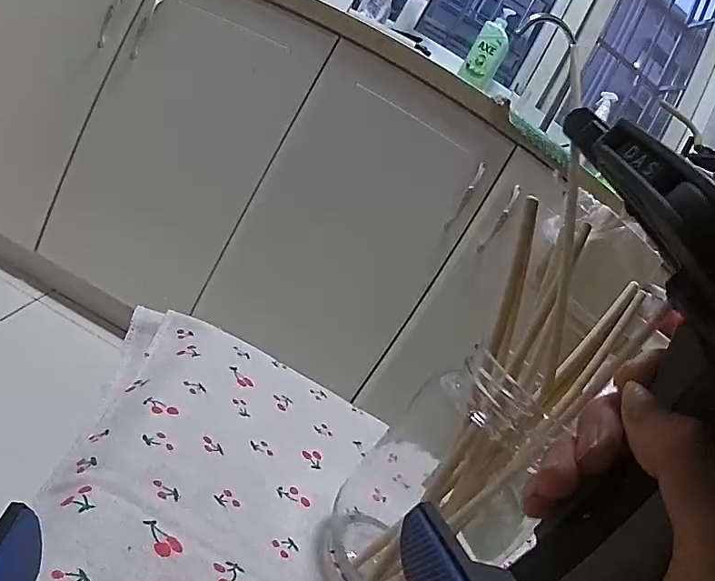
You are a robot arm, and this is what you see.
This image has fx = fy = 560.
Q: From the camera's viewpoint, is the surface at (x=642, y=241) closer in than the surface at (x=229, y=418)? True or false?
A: false
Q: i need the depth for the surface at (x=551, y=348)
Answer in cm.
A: 22 cm
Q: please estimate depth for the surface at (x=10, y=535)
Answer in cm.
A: 8 cm
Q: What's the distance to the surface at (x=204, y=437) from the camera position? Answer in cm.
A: 27 cm
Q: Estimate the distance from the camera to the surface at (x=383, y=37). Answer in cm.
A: 100 cm
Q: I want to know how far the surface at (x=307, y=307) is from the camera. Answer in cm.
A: 114 cm
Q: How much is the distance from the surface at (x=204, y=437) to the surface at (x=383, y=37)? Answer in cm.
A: 93 cm
